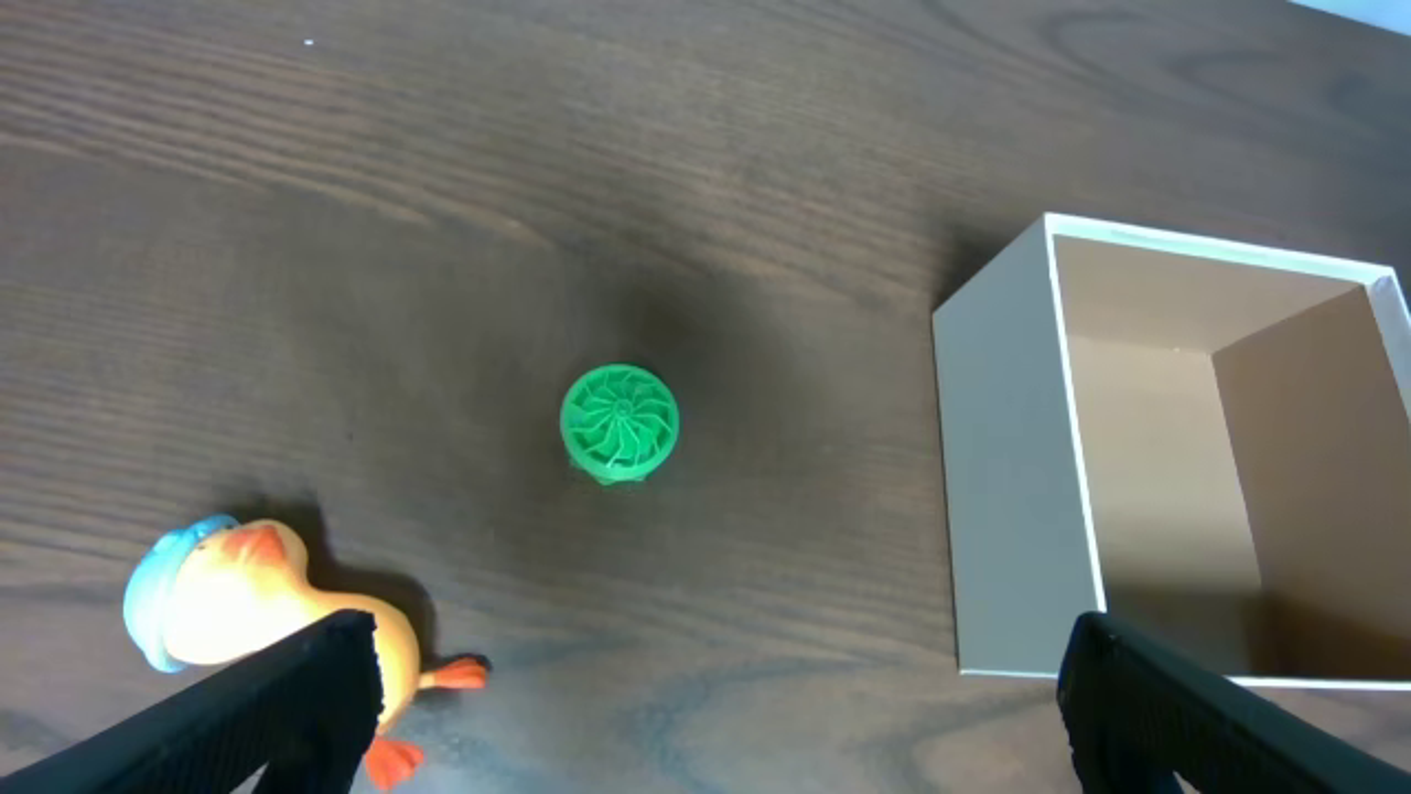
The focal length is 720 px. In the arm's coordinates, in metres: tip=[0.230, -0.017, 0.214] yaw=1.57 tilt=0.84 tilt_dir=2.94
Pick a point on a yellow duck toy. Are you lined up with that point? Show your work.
Yellow duck toy: at (217, 598)
Where the gripper would land if it went straight down: (593, 661)
Offset right in the picture ≈ -0.132 m
Offset up in the picture ≈ 0.018 m
Picture right, in the arm's axes = (cos(yaw), sin(yaw)) = (cos(1.57), sin(1.57)) = (0.001, 1.000)
Picture up, in the arm's axes = (-sin(yaw), cos(yaw)) = (-1.000, 0.001)
Move = offset right · picture right + offset up · picture up = -0.132 · (0.001, 1.000) + 0.018 · (-1.000, 0.001) = (-0.018, -0.132) m
Goal = tip + move = (0.230, -0.017) + (-0.018, -0.132) = (0.212, -0.149) m
Distance to move = √((-0.018)² + (-0.132)²) = 0.133 m
Lined up (within 0.02 m)? 0.133 ≥ 0.02, so no
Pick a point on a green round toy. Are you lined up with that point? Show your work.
Green round toy: at (620, 420)
Where the gripper would land if it went straight down: (593, 661)
Offset right in the picture ≈ 0.004 m
Offset up in the picture ≈ 0.097 m
Picture right, in the arm's axes = (cos(yaw), sin(yaw)) = (cos(1.57), sin(1.57)) = (0.001, 1.000)
Picture up, in the arm's axes = (-sin(yaw), cos(yaw)) = (-1.000, 0.001)
Move = offset right · picture right + offset up · picture up = 0.004 · (0.001, 1.000) + 0.097 · (-1.000, 0.001) = (-0.097, 0.004) m
Goal = tip + move = (0.230, -0.017) + (-0.097, 0.004) = (0.133, -0.013) m
Distance to move = √((-0.097)² + 0.004²) = 0.097 m
Lined up (within 0.02 m)? 0.097 ≥ 0.02, so no
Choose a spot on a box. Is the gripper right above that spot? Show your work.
Box: at (1173, 367)
Where the gripper would land if it went straight down: (593, 661)
Offset right in the picture ≈ 0.325 m
Offset up in the picture ≈ 0.163 m
Picture right, in the arm's axes = (cos(yaw), sin(yaw)) = (cos(1.57), sin(1.57)) = (0.001, 1.000)
Picture up, in the arm's axes = (-sin(yaw), cos(yaw)) = (-1.000, 0.001)
Move = offset right · picture right + offset up · picture up = 0.325 · (0.001, 1.000) + 0.163 · (-1.000, 0.001) = (-0.163, 0.325) m
Goal = tip + move = (0.230, -0.017) + (-0.163, 0.325) = (0.067, 0.308) m
Distance to move = √((-0.163)² + 0.325²) = 0.364 m
Lined up (within 0.02 m)? 0.364 ≥ 0.02, so no
